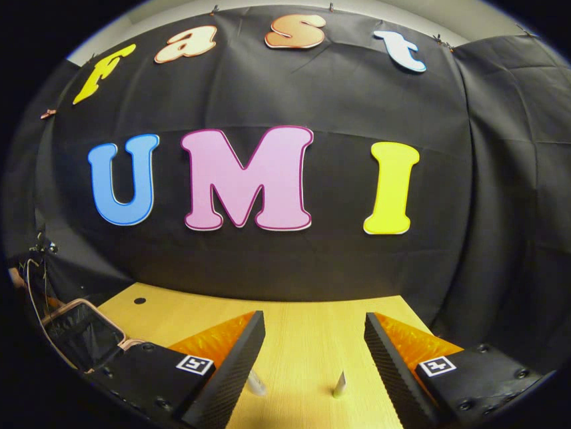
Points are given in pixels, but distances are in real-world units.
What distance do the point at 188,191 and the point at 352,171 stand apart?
454 millimetres

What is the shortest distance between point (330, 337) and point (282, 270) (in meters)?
0.270

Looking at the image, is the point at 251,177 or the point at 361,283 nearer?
the point at 251,177

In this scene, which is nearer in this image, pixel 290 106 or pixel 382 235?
pixel 290 106

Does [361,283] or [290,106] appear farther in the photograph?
[361,283]

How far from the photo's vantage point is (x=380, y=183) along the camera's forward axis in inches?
21.83

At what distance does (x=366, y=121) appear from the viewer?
1.705 ft

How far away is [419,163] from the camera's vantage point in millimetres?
541

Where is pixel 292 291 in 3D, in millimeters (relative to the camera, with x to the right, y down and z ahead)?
(18, 280, 645)

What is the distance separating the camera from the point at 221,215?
1.847 feet

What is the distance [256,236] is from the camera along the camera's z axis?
587mm

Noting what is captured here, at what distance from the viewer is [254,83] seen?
0.484 meters

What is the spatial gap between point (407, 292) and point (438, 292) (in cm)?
17.4

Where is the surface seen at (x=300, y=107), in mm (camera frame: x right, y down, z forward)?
(32, -329, 510)

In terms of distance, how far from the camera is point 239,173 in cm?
53.5

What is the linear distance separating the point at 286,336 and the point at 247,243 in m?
0.323

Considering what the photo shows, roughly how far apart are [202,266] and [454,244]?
0.893 meters

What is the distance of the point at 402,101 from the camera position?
1.655ft

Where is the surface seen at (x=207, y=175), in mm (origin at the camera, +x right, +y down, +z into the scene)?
(-210, -116, 531)

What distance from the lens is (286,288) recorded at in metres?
0.642

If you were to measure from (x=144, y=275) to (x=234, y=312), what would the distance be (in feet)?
1.266
